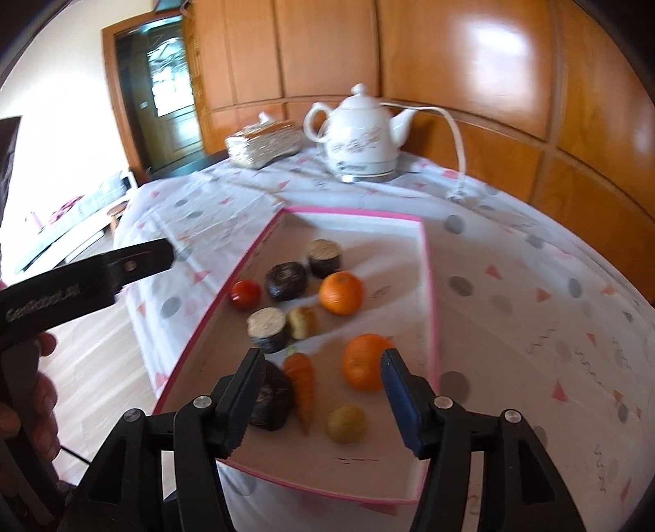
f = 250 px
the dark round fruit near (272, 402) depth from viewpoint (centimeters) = 14.8
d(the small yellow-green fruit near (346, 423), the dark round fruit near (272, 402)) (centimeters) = 4.9
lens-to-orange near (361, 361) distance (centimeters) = 15.9
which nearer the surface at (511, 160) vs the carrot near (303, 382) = carrot near (303, 382)
